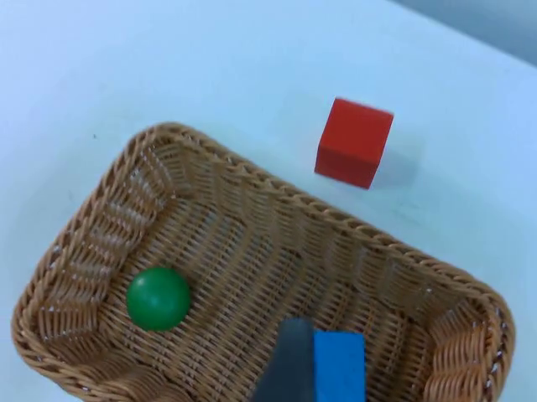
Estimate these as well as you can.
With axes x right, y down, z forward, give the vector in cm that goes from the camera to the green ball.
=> [-7.8, 5.5, 36.2]
